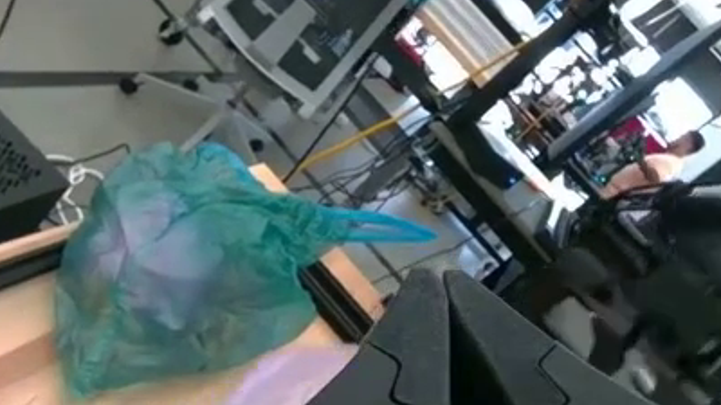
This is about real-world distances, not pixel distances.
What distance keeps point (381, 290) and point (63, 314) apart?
2164mm

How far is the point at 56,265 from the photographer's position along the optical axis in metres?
0.577

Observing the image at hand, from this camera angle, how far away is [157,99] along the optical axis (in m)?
2.447

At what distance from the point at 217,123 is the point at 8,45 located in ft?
2.452

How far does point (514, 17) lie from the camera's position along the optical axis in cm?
235.6

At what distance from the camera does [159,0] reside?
305.2 cm

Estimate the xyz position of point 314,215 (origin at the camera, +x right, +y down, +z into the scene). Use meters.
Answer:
(-0.051, 0.014, 0.668)

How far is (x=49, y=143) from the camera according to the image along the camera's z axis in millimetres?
1846

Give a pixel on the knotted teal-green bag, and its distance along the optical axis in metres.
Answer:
(173,270), 0.539 metres

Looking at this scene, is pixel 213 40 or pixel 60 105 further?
pixel 213 40

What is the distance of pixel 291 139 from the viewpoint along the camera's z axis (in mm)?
3023

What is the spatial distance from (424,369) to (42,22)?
2.571 meters

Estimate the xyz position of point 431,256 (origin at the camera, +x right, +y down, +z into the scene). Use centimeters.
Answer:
(39.9, 30.0, 323.8)

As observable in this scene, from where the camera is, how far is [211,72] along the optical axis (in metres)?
2.968

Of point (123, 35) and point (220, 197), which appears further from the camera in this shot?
point (123, 35)

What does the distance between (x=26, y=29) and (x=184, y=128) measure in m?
0.647

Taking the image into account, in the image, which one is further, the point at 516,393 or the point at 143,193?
the point at 143,193

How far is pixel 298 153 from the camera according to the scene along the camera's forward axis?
300.9cm
